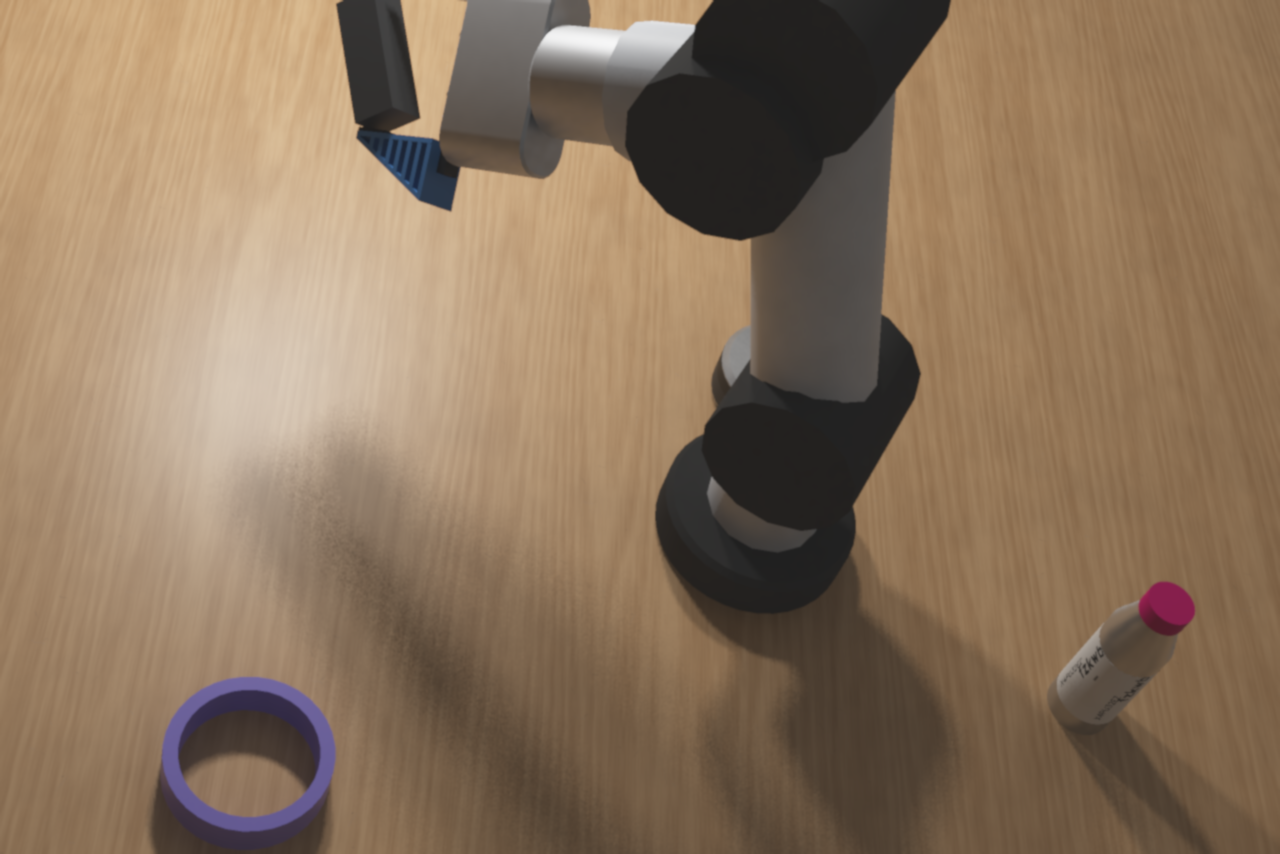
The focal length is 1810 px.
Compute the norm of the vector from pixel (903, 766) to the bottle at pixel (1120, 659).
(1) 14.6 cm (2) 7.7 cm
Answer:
(1) 14.6 cm
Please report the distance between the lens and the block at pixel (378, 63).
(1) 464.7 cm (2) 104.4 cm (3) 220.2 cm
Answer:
(2) 104.4 cm
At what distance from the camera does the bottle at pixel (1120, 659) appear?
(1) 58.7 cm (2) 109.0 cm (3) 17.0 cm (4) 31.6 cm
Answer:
(2) 109.0 cm
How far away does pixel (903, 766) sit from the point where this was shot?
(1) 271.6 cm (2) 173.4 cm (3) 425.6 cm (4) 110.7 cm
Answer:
(4) 110.7 cm
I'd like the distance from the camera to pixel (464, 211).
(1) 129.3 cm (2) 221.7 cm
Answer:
(1) 129.3 cm
